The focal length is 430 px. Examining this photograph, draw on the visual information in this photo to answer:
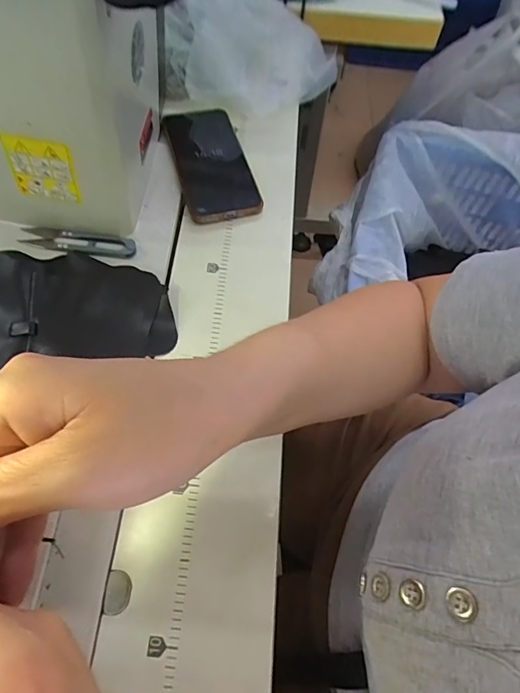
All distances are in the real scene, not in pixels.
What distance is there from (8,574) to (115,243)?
30.0 cm

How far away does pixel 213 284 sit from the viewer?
0.404 meters

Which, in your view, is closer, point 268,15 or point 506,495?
point 506,495

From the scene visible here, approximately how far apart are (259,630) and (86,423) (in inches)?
8.84

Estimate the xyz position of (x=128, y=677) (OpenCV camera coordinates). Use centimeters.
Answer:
(-8.2, 20.6, 27.0)

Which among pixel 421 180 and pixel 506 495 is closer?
pixel 506 495

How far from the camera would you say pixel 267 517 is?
31.7cm

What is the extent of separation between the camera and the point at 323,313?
0.861 feet

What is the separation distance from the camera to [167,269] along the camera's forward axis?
40.5cm

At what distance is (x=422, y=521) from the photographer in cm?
21.3

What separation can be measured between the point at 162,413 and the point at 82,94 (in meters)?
0.245

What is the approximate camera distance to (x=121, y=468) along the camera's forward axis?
0.138 m

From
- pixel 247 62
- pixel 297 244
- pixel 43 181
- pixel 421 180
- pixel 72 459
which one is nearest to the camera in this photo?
pixel 72 459

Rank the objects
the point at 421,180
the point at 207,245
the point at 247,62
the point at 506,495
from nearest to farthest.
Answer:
the point at 506,495
the point at 207,245
the point at 247,62
the point at 421,180

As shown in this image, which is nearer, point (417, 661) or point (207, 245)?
point (417, 661)

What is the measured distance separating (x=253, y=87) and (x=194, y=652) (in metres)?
0.535

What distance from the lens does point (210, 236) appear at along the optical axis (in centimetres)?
42.2

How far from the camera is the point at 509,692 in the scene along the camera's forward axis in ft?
0.542

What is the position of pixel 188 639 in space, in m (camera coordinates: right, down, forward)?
(-0.046, 0.189, 0.279)

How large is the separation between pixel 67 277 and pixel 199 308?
11.5 cm

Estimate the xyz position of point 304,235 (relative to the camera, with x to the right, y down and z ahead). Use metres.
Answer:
(0.137, -0.346, 1.326)

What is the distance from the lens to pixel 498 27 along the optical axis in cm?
163.8

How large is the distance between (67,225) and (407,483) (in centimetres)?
35.5
